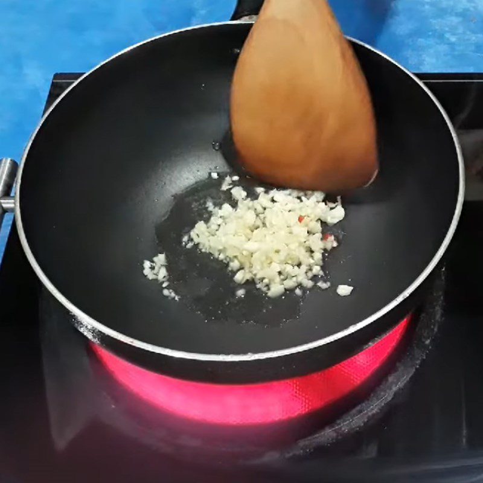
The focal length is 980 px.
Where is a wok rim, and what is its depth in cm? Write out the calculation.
Position in the image: (102, 329)
Edges: (26, 256), (458, 220)
Size in the image = √((458 − 26)² + (256 − 220)²) = 433 px
Real size ≈ 25.1 cm
Distance from the camera = focal length × real size ÷ size in the image = 980 × 25.1 ÷ 433 = 56.8 cm
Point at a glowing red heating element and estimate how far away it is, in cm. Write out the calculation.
Position in the image: (253, 394)
Edges: (123, 384), (389, 355)
Size in the image = √((389 − 123)² + (384 − 355)²) = 268 px
Real size ≈ 16.9 cm
Distance from the camera = focal length × real size ÷ size in the image = 980 × 16.9 ÷ 268 = 61.8 cm
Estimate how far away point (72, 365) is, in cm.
64.6
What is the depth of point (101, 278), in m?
0.69
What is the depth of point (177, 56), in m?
0.75
